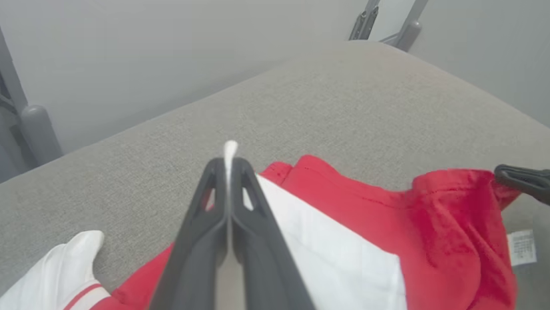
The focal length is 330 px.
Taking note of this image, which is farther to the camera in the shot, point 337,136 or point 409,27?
point 409,27

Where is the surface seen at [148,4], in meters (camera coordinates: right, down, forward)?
(-0.204, -0.245, 0.501)

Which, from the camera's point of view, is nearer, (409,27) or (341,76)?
(341,76)

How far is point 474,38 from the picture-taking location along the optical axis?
2.753ft

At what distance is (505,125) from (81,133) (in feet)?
2.228

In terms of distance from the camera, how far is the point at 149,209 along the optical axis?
251 mm

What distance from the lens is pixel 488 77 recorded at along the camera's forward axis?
33.70 inches

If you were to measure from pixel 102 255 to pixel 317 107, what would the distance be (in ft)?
0.922

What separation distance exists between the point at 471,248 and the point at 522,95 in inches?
29.82

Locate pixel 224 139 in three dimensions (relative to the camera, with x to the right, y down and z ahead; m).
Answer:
(-0.051, -0.016, 0.326)

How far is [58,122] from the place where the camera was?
51.9 centimetres

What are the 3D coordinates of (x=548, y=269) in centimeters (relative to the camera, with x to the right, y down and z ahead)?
(24.9, 10.4, 32.3)

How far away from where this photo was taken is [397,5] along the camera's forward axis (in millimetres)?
935

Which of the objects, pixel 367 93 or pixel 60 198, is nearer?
pixel 60 198

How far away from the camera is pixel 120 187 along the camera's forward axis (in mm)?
261

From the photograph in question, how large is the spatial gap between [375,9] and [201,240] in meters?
1.042

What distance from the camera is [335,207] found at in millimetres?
283

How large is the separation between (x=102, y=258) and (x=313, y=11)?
2.510 feet

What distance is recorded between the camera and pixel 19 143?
47.1 centimetres

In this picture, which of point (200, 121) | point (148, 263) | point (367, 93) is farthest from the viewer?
point (367, 93)

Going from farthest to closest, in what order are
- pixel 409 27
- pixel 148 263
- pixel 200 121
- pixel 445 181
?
1. pixel 409 27
2. pixel 200 121
3. pixel 445 181
4. pixel 148 263

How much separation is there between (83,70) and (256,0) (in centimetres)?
36.3

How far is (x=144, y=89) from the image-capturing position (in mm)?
606
